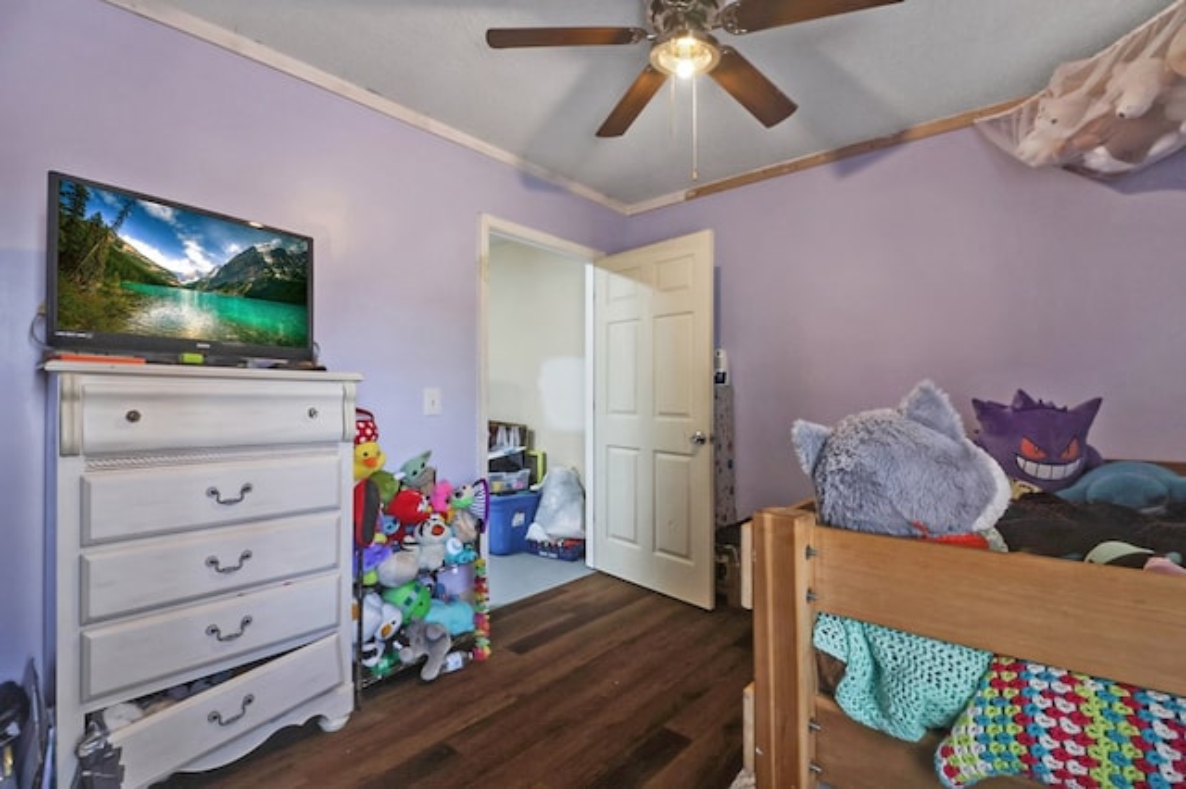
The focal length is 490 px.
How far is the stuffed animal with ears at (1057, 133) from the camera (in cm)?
181.9
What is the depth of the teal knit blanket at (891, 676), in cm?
80.4
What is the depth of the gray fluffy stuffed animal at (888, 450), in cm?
86.2
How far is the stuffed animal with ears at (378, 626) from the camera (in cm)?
186.3
